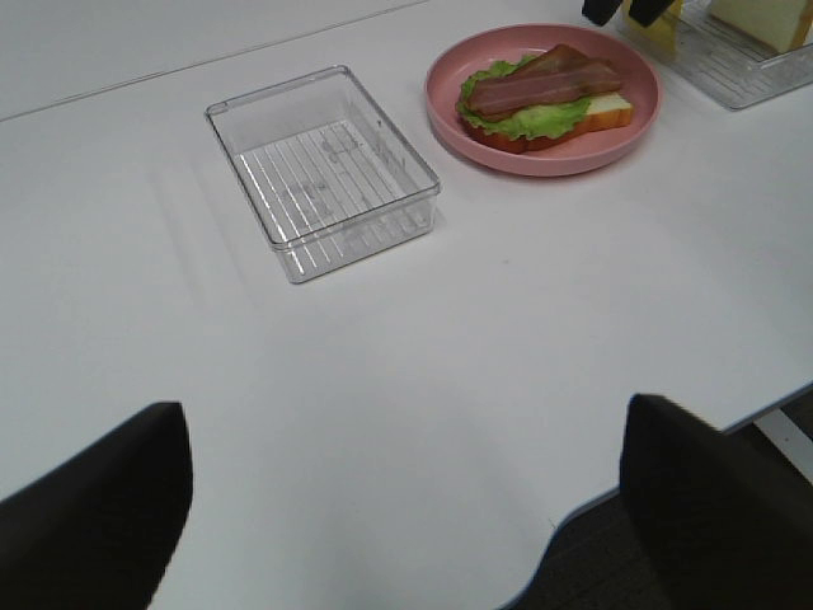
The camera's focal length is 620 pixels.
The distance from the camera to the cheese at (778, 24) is six hundred nine millimetres.
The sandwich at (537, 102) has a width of one hundred forty-seven millimetres.
